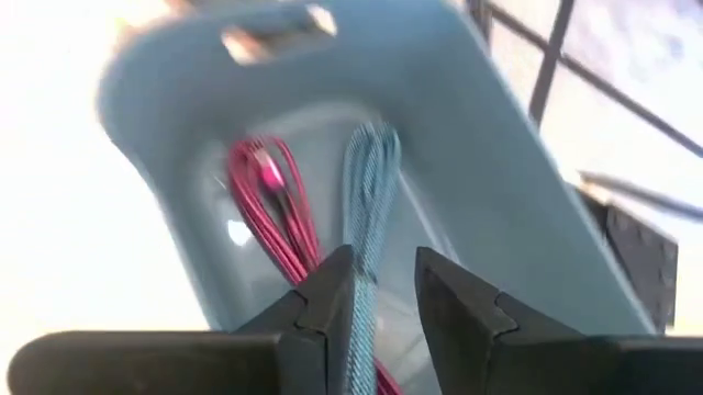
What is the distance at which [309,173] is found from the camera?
7.61 inches

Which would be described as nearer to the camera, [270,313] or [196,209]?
[270,313]

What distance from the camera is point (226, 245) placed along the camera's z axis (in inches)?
6.83

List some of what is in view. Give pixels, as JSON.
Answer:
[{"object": "light-blue cable", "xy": [368, 198]}]

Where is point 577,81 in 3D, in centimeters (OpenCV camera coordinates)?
(18.9, -9.9, 29.9)

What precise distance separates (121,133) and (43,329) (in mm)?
98

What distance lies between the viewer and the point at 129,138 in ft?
0.381

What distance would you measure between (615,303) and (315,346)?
14.9cm

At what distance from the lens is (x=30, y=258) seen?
0.151m

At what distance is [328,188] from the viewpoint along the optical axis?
0.194 meters

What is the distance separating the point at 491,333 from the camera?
61 mm

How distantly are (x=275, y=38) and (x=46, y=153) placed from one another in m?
0.120

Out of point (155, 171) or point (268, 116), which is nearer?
point (155, 171)

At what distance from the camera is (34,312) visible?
147mm

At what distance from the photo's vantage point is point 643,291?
8.78 inches

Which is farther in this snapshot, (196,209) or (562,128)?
(562,128)

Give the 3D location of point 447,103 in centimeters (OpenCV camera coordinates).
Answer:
(4.7, -4.7, 17.7)
